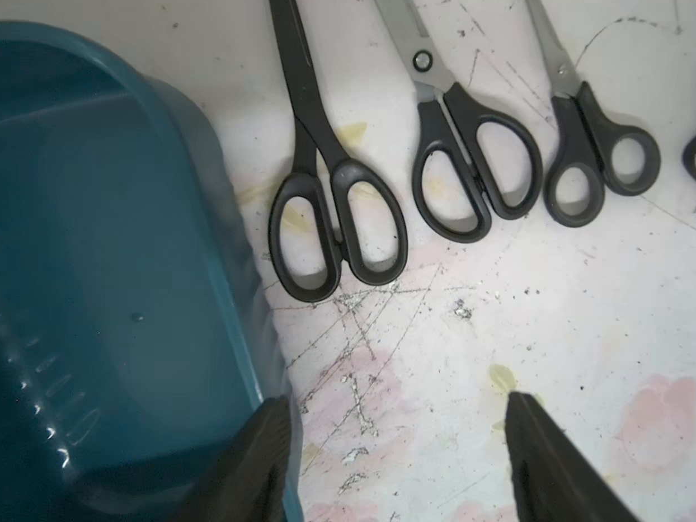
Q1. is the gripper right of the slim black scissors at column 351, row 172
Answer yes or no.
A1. yes

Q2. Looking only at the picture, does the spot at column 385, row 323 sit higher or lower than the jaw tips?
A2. In the picture, the spot at column 385, row 323 appears higher than the jaw tips.

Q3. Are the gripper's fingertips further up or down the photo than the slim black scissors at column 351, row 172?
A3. In the photo, the gripper's fingertips appear further down.

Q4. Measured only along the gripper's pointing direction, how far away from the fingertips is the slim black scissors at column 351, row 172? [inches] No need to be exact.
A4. 5 inches along the approach axis.

